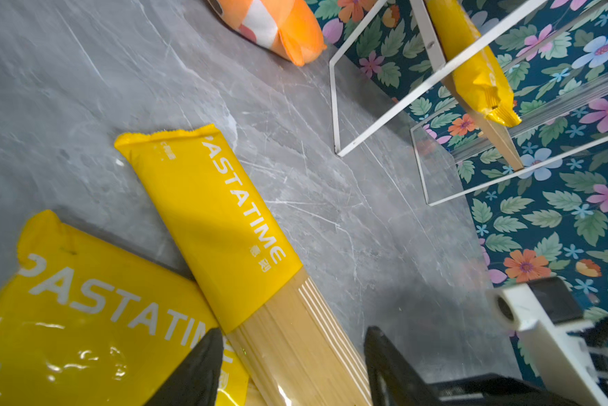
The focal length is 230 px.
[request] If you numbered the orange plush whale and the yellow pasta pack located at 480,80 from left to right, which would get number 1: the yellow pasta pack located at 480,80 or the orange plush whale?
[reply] The orange plush whale.
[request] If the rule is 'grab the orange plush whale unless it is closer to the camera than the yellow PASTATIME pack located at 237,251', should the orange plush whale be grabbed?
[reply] Yes.
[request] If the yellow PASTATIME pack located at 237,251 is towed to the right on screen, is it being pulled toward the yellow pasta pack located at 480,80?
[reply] Yes.
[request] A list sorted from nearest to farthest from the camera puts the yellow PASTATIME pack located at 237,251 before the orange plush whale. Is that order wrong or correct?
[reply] Correct.
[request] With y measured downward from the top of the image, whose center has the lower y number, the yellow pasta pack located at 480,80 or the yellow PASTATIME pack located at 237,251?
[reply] The yellow pasta pack.
